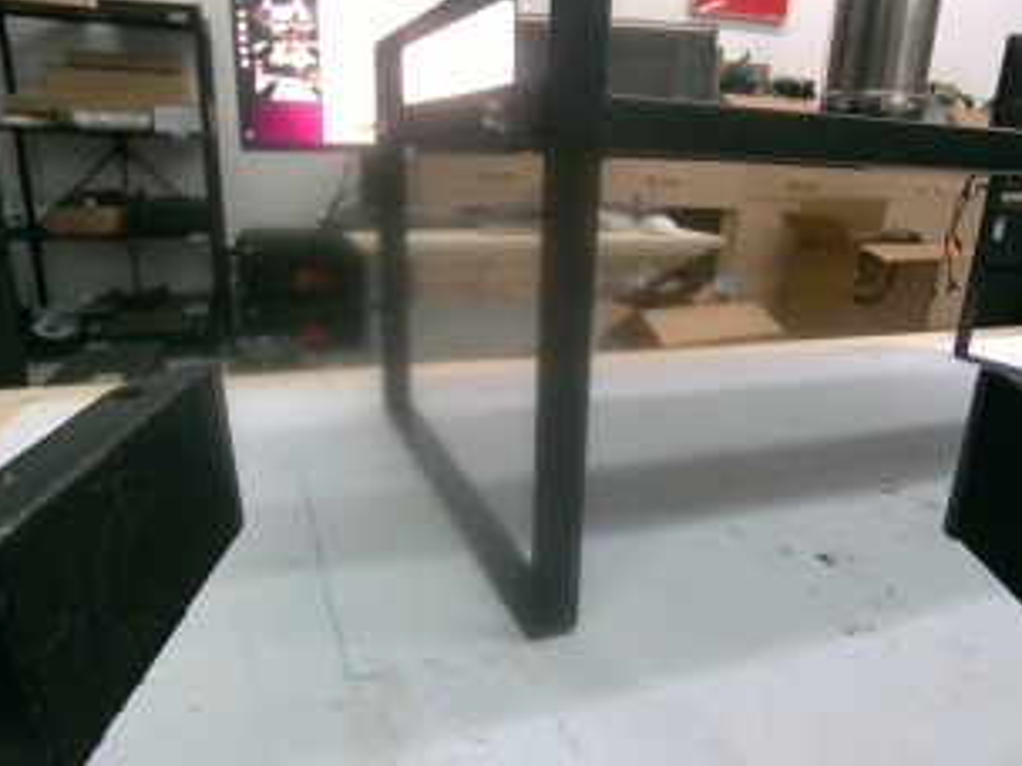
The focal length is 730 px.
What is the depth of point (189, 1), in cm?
260.9
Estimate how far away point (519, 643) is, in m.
0.209
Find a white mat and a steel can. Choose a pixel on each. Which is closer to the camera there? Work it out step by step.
White mat: pixel (748, 599), depth: about 23.3 cm
Steel can: pixel (879, 38), depth: about 28.9 cm
Comparison: 23.3 < 28.9
Closer: white mat
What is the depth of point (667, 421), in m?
0.387
